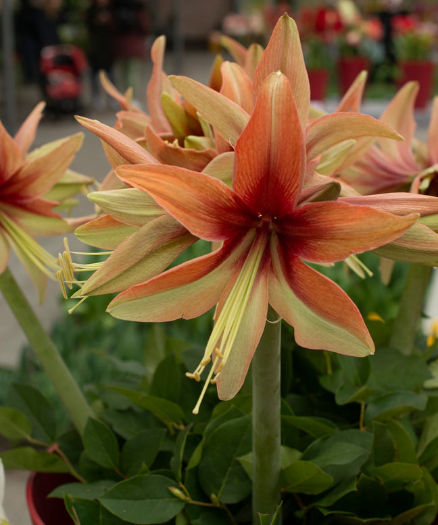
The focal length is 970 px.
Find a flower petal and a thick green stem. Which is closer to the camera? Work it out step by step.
Flower petal: pixel (182, 287), depth ~ 47.5 cm
Thick green stem: pixel (266, 420), depth ~ 54.6 cm
Comparison: 47.5 < 54.6
Closer to the camera: flower petal
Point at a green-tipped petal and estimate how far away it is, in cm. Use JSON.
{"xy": [140, 257], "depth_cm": 48.1}
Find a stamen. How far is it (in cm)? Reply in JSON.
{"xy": [230, 317], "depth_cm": 47.8}
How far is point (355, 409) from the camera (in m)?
0.703
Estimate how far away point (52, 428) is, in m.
0.719
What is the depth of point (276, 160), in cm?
45.9
